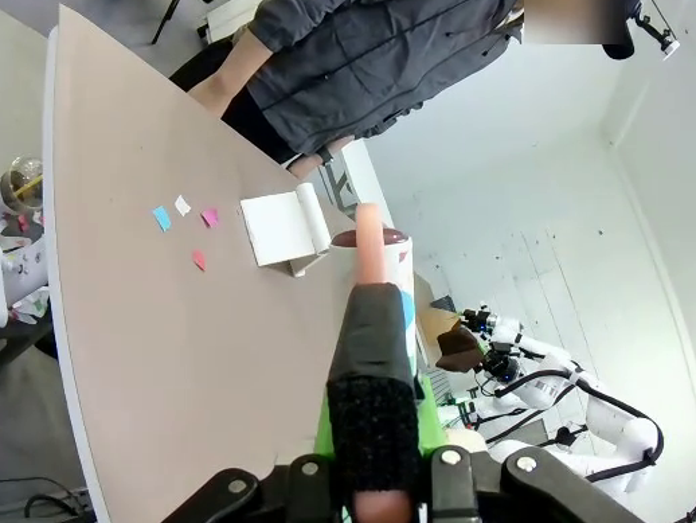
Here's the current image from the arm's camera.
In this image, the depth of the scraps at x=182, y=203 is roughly 527 mm.
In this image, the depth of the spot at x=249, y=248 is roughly 654 mm.
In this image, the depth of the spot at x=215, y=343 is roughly 493 mm.
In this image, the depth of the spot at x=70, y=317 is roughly 318 mm.
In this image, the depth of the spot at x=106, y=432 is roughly 308 mm.
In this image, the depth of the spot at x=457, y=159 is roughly 4211 mm.
